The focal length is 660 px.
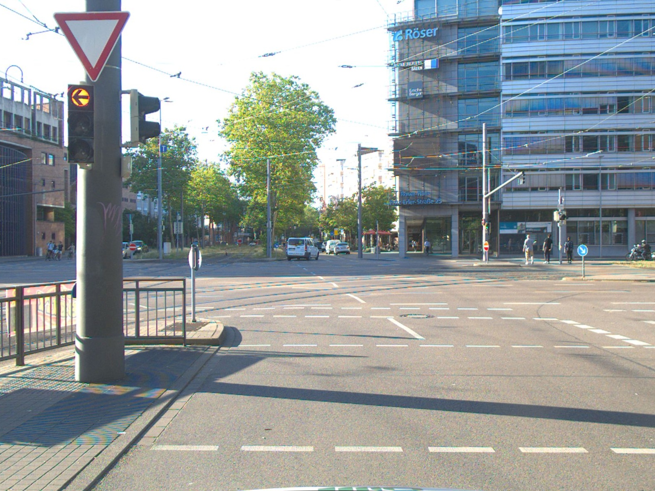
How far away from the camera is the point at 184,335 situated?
9955 millimetres

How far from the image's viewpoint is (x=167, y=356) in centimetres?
893

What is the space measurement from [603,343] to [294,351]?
494 cm

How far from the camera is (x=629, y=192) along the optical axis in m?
58.7

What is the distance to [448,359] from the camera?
8909mm

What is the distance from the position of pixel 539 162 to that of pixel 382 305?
155ft

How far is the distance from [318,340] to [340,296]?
29.0ft

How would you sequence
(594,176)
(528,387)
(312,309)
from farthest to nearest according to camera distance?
1. (594,176)
2. (312,309)
3. (528,387)

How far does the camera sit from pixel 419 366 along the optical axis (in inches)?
329

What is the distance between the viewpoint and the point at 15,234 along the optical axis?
246 feet

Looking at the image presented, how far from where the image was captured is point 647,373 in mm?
8011

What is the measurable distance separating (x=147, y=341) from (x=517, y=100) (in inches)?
2194

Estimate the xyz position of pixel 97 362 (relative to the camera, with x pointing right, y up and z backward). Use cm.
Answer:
(-252, -123, -728)

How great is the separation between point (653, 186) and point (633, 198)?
83.7 inches

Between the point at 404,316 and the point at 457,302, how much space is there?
3618 millimetres

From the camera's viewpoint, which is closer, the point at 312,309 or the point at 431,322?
the point at 431,322

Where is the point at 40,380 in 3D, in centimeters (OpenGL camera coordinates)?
(-322, -144, -745)

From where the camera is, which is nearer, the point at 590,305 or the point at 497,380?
the point at 497,380

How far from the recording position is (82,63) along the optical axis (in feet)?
23.8

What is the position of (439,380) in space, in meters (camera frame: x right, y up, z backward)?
(1.29, -1.47, -7.57)

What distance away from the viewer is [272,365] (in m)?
8.42

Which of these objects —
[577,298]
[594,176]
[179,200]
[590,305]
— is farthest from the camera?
[179,200]

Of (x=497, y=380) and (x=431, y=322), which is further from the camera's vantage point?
(x=431, y=322)
